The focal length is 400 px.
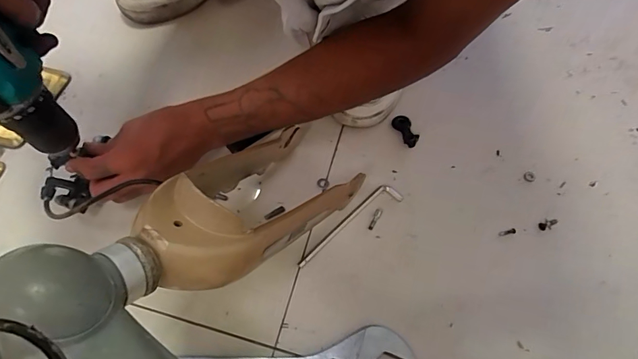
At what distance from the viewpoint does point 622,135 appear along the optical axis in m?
0.488

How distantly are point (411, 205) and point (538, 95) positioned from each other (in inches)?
9.66

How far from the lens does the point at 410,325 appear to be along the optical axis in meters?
0.381

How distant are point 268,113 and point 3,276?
0.807 feet

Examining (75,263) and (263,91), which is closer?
(75,263)

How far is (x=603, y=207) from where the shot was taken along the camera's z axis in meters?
0.444

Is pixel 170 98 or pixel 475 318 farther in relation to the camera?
pixel 170 98

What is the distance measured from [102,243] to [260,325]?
19.9 centimetres

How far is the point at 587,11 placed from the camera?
1.875ft

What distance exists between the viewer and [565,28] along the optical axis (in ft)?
1.848

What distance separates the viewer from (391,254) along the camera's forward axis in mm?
415

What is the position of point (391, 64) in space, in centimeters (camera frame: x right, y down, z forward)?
(6.6, -10.5, 36.1)

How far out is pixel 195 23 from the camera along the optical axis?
22.38 inches

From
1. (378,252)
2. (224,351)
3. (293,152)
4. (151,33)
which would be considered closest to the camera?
(224,351)

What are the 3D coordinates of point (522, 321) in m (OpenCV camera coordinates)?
(0.196, 0.137, 0.383)

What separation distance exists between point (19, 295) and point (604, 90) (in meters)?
0.635

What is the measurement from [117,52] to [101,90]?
0.072 m

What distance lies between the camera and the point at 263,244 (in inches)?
11.91

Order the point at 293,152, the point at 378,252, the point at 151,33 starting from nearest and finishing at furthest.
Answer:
the point at 378,252
the point at 293,152
the point at 151,33

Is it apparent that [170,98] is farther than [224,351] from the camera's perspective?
Yes

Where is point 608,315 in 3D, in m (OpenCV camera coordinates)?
(0.284, 0.133, 0.388)

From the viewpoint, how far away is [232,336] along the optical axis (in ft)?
1.227

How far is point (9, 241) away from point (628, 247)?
658 mm
